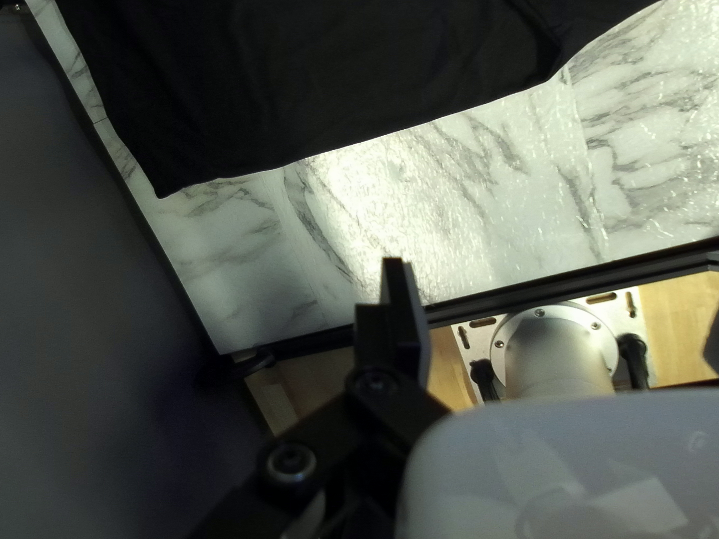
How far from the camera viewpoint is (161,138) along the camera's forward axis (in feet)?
1.837

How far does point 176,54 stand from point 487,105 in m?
0.302

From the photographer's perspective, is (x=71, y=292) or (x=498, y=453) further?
(x=71, y=292)

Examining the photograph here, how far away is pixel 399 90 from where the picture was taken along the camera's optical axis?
50.1cm

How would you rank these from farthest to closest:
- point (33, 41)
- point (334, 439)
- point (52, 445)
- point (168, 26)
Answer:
point (33, 41), point (168, 26), point (52, 445), point (334, 439)

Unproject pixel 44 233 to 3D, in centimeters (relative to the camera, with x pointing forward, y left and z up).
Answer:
(52.2, 31.3, 3.5)

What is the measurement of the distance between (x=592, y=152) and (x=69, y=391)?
533mm

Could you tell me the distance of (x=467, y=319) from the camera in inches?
22.88

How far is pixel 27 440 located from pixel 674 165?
611mm

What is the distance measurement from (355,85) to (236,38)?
121 millimetres

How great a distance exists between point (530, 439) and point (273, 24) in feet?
1.652

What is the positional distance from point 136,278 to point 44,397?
0.586 ft

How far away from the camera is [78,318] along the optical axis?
532 mm

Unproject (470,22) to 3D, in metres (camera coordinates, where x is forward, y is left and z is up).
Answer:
(0.466, -0.093, 0.209)

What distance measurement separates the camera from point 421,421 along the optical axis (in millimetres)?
92

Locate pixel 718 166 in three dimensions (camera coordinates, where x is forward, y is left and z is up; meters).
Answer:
(0.477, -0.306, 0.088)

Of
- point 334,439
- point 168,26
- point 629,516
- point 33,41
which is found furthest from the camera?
point 33,41

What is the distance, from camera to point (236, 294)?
0.638 m

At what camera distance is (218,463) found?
66.6 cm

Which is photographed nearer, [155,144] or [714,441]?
[714,441]

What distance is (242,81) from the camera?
524 millimetres

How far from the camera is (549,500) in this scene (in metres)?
0.064

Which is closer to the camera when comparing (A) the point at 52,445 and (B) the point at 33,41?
(A) the point at 52,445
